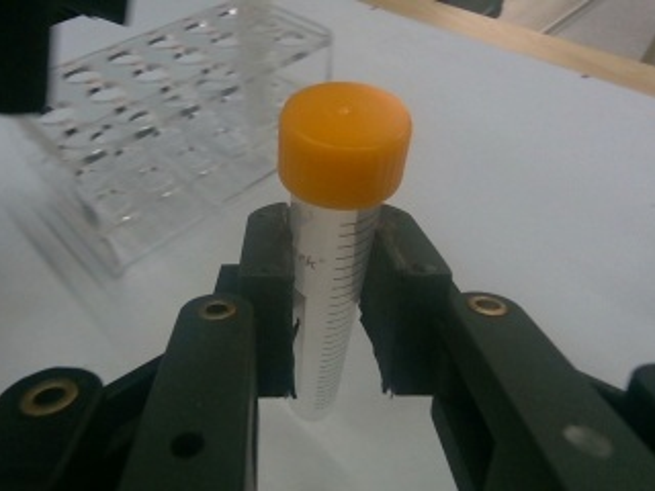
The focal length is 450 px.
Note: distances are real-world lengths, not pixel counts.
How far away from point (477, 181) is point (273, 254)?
0.738ft

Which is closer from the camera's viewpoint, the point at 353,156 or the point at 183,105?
the point at 353,156

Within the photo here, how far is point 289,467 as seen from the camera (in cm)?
16.2

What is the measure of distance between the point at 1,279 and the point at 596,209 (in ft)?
1.048

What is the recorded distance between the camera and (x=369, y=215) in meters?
0.072

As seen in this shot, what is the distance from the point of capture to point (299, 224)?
2.85 inches

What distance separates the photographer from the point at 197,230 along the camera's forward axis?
236mm

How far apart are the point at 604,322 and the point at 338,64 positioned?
262 millimetres

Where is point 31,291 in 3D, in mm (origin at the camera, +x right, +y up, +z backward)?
(-144, -23, -206)

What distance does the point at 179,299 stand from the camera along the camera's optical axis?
0.207 m

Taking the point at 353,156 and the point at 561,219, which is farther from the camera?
the point at 561,219

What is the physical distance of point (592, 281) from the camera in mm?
227

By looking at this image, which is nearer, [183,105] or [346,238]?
[346,238]

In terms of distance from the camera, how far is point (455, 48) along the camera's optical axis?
384 mm

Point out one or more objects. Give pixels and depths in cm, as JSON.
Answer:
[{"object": "orange-capped tube", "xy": [336, 246], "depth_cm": 7.3}]

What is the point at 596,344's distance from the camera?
0.204 m

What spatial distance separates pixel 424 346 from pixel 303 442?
0.109m

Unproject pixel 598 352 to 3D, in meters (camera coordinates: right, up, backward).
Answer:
(0.117, -0.047, -0.201)
